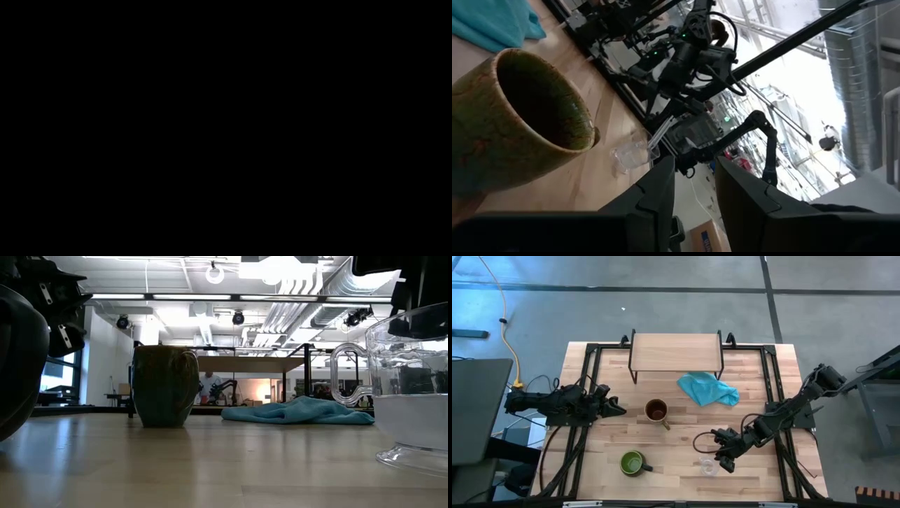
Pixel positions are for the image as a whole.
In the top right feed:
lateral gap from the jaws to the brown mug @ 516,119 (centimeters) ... left: 11.5
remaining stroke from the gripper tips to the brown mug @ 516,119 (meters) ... 0.042
